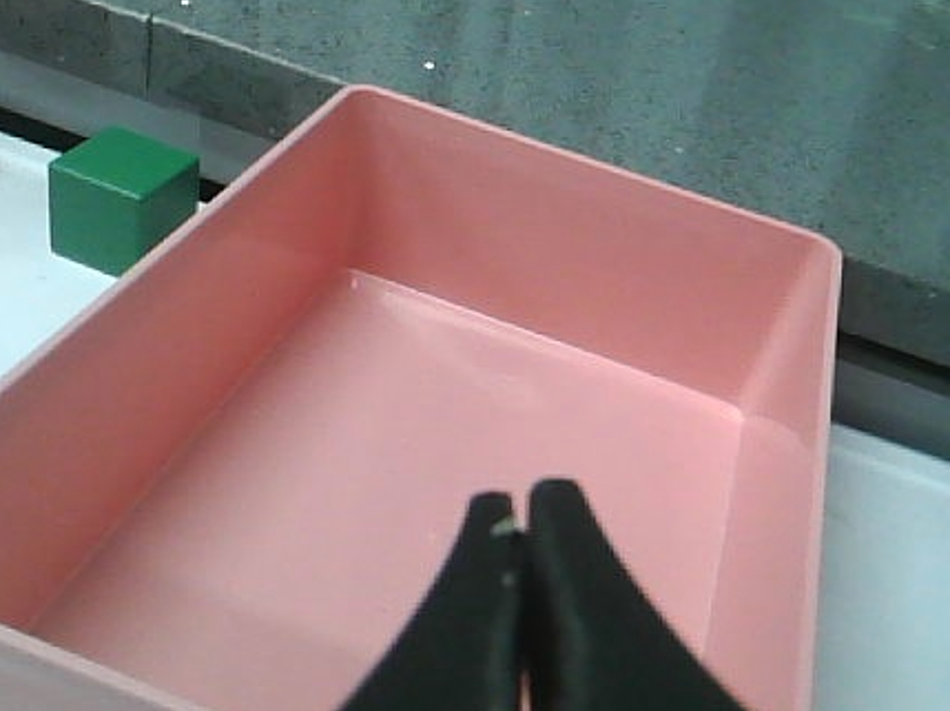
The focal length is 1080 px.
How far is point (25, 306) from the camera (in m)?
0.48
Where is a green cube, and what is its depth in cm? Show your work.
Pixel: (122, 187)
Opposite edges: (92, 267), (141, 136)
Apparent span = √((141 − 92)² + (267 − 136)²) = 140 px
Actual span ≈ 6.6 cm
Depth = focal length × actual span ÷ apparent span = 1080 × 6.6 ÷ 140 = 50.9 cm
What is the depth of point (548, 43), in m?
0.62
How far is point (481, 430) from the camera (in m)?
0.47
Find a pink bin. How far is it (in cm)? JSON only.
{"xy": [153, 557], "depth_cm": 38.0}
